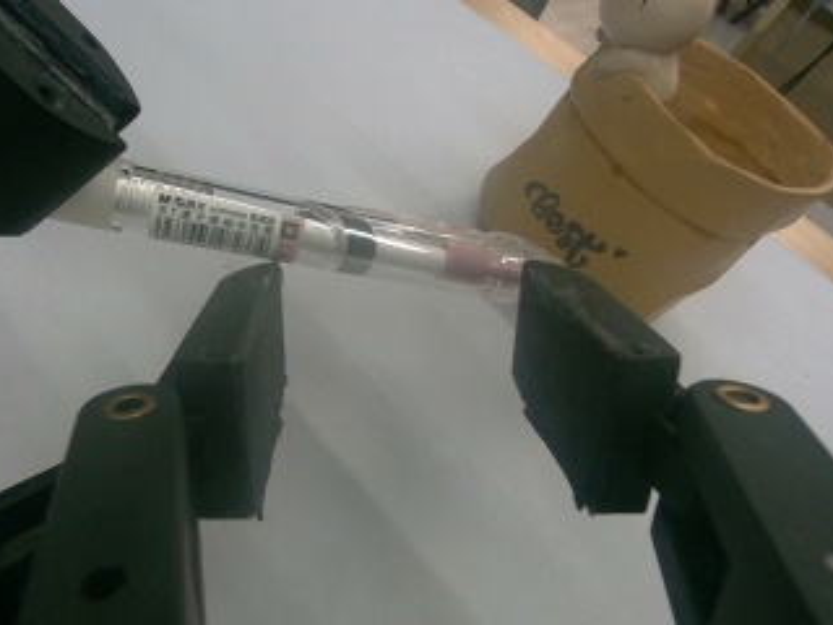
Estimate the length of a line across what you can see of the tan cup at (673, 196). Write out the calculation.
Physical size ≈ 7.1 cm
Edge pixels: (562, 97), (741, 257)
Apparent size = √((741 - 562)² + (257 - 97)²) = 240 px
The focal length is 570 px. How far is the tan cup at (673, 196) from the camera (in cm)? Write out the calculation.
Distance = focal length · physical size / apparent size = 570 · 7.1 / 240 = 16.9 cm
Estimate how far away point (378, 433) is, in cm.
15.5
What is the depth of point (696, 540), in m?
0.066
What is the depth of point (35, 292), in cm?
14.8
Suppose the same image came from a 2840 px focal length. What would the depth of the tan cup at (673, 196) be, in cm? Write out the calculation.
Distance = focal length · physical size / apparent size = 2840 · 7.1 / 240 = 84.0 cm
